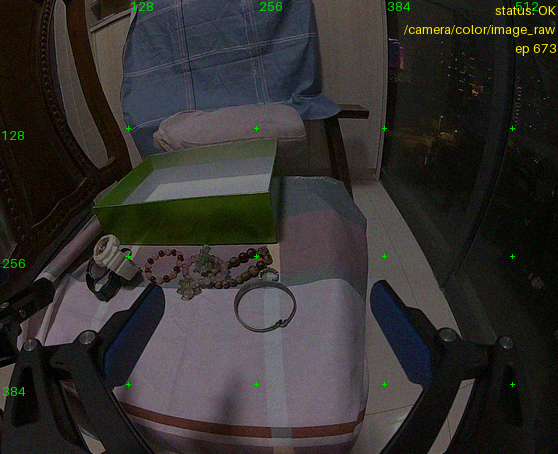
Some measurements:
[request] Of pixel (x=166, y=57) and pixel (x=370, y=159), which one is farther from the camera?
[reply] pixel (x=370, y=159)
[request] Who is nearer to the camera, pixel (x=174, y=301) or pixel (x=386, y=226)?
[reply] pixel (x=174, y=301)
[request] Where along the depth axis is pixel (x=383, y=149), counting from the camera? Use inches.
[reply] 47.8 inches
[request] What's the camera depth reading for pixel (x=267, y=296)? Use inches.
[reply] 9.6 inches
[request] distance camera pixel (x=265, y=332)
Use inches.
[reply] 8.3 inches
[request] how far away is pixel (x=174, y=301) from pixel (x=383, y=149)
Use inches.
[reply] 50.8 inches
